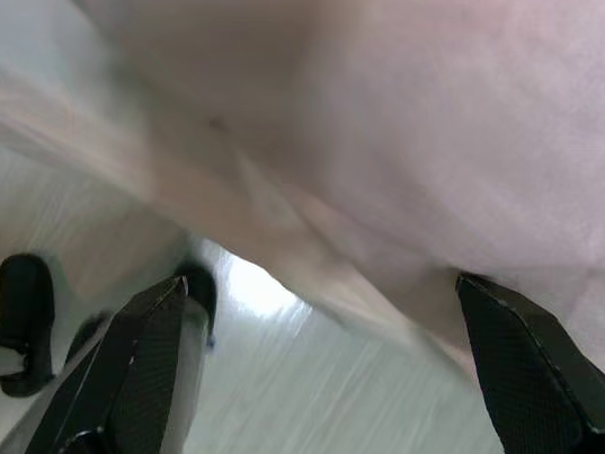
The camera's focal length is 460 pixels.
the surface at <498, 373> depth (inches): 3.6
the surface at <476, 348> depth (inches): 4.0
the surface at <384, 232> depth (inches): 3.8
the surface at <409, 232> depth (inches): 3.8
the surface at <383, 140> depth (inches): 3.6
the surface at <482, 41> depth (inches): 2.9
